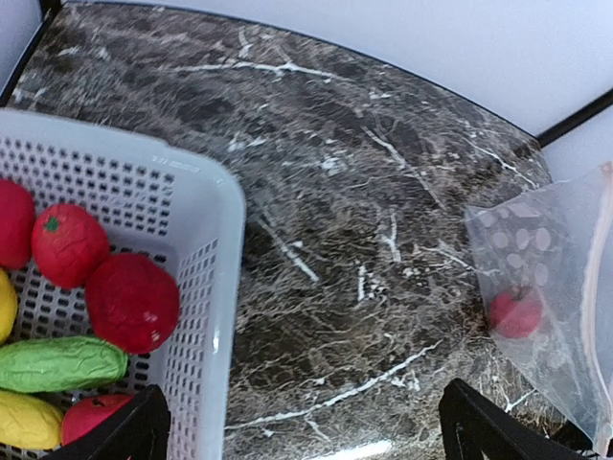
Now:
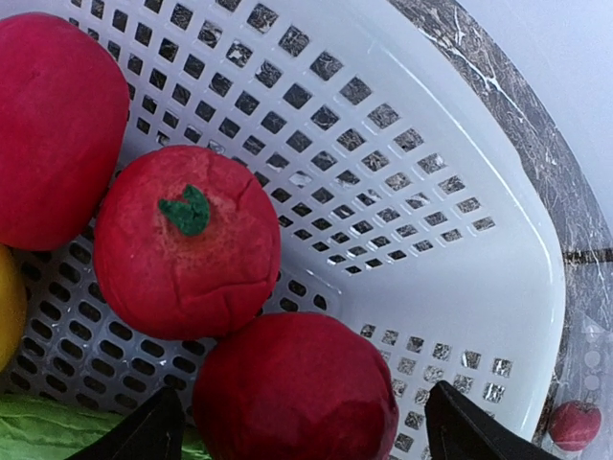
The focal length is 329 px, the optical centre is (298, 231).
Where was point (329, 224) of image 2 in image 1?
[131, 213]
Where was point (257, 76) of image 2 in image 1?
[63, 167]
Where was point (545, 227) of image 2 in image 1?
[202, 161]
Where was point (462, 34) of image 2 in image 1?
[251, 45]
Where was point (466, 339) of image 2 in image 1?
[205, 239]
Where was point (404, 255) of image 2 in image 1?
[168, 211]
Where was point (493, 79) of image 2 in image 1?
[291, 62]
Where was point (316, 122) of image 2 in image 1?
[89, 173]
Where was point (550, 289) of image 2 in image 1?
[224, 190]
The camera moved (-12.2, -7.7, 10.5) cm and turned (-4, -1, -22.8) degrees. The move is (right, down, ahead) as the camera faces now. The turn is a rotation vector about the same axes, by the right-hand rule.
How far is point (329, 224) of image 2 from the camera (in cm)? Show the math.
In image 1: (131, 213)
Lens distortion: too large to triangulate
Depth ≈ 13.2 cm
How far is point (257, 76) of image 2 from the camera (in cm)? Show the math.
In image 1: (63, 167)
Lens distortion: too large to triangulate
Depth ≈ 8.6 cm
